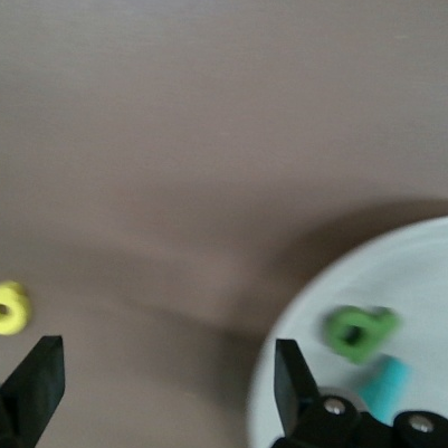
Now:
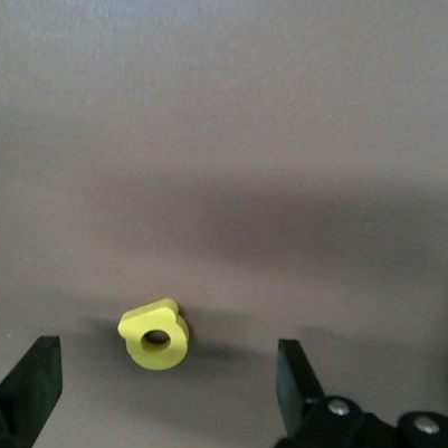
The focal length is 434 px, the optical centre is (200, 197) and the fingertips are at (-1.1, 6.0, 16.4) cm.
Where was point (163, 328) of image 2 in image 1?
[7, 303]
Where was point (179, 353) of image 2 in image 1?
[20, 324]
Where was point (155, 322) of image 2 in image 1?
[0, 298]
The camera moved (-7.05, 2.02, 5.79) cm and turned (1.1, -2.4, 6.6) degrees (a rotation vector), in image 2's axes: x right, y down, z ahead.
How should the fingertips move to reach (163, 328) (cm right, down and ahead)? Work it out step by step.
Same point in image 1: (7, 303)
Lens distortion: small
Without the rotation = (7, 303) rotated by (-1.1, 2.4, -6.6) degrees = (41, 330)
Shift in x = 41 - 163 = -122 px
Pixels from centre = 41 - 200 = -159 px
Depth = (focal length * move right - pixels from centre * move ahead) / shift = (434 * (-7.05) - (-159) * 5.79) / (-122) = (-3059.7 - (-920.61)) / (-122) = -2139.09 / (-122) = 17.5 cm
Right of the camera = (x - centre x) * depth / focal length = (163 - 200) * 17.5 / 434 = -1.5 cm
Down from the camera = (y - centre y) * depth / focal length = (328 - 197) * 17.5 / 434 = 5.3 cm
From the fingertips = (right, down, depth) - fingertips = (-1.5, 5.3, 17.5) - (-1.1, 6.0, 16.4) = (-0.4, -0.7, 1.1) cm
Between the fingers? maybe
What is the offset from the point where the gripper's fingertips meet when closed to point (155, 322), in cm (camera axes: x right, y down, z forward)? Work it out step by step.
Same point in image 1: (0, 298)
Lens distortion: small
Without the rotation = (0, 298) rotated by (-1.1, 2.4, -6.6) degrees = (34, 326)
Shift in x = 34 - 155 = -121 px
Pixels from centre = 34 - 200 = -166 px
Depth = (focal length * move right - pixels from centre * move ahead) / shift = (434 * (-7.05) - (-166) * 5.79) / (-121) = (-3059.7 - (-961.14)) / (-121) = -2098.56 / (-121) = 17.3 cm
Right of the camera = (x - centre x) * depth / focal length = (155 - 200) * 17.3 / 434 = -1.8 cm
Down from the camera = (y - centre y) * depth / focal length = (322 - 197) * 17.3 / 434 = 5.0 cm
From the fingertips = (right, down, depth) - fingertips = (-1.8, 5.0, 17.3) - (-1.1, 6.0, 16.4) = (-0.7, -1.0, 0.9) cm
Between the fingers? maybe
